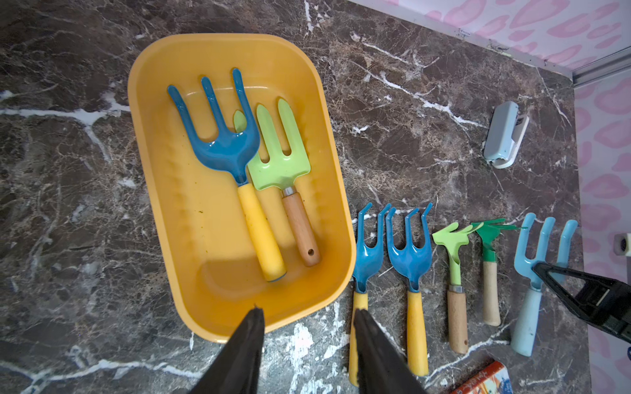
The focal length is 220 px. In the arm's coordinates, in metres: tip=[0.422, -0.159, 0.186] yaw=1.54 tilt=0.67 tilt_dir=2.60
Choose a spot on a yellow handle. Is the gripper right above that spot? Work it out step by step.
Yellow handle: pixel (262, 233)
Where the gripper would land: (258, 261)
Gap right in the picture: about 0.003 m
Gap up in the picture: about 0.027 m
Picture right, in the arm's axes = (cos(yaw), sin(yaw)) = (cos(1.54), sin(1.54)) = (0.031, 1.000)
Picture up, in the arm's axes = (-sin(yaw), cos(yaw)) = (-1.000, 0.031)
Move = gap right * picture right + gap up * picture up = 0.003 * (0.031, 1.000) + 0.027 * (-1.000, 0.031) = (-0.027, 0.004) m
New position = tip + move = (0.422, -0.159) + (-0.027, 0.004) = (0.395, -0.155) m
Length of the move = sqrt((-0.027)^2 + 0.004^2) = 0.027 m
Lined up (within 0.02 m)? 0.027 >= 0.02, so no
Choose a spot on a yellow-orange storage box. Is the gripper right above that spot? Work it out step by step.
Yellow-orange storage box: pixel (191, 222)
Where the gripper would land: (258, 261)
Gap right in the picture: about -0.066 m
Gap up in the picture: about 0.039 m
Picture right, in the arm's axes = (cos(yaw), sin(yaw)) = (cos(1.54), sin(1.54)) = (0.031, 1.000)
Picture up, in the arm's axes = (-sin(yaw), cos(yaw)) = (-1.000, 0.031)
Move = gap right * picture right + gap up * picture up = -0.066 * (0.031, 1.000) + 0.039 * (-1.000, 0.031) = (-0.041, -0.065) m
New position = tip + move = (0.422, -0.159) + (-0.041, -0.065) = (0.381, -0.224) m
Length of the move = sqrt((-0.041)^2 + (-0.065)^2) = 0.077 m
Lined up (within 0.02 m)? 0.077 >= 0.02, so no
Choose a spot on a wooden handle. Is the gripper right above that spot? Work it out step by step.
Wooden handle: pixel (280, 164)
Where the gripper would land: (258, 261)
Gap right in the picture: about 0.023 m
Gap up in the picture: about 0.101 m
Picture right, in the arm's axes = (cos(yaw), sin(yaw)) = (cos(1.54), sin(1.54)) = (0.031, 1.000)
Picture up, in the arm's axes = (-sin(yaw), cos(yaw)) = (-1.000, 0.031)
Move = gap right * picture right + gap up * picture up = 0.023 * (0.031, 1.000) + 0.101 * (-1.000, 0.031) = (-0.100, 0.026) m
New position = tip + move = (0.422, -0.159) + (-0.100, 0.026) = (0.322, -0.133) m
Length of the move = sqrt((-0.100)^2 + 0.026^2) = 0.103 m
Lined up (within 0.02 m)? 0.103 >= 0.02, so no
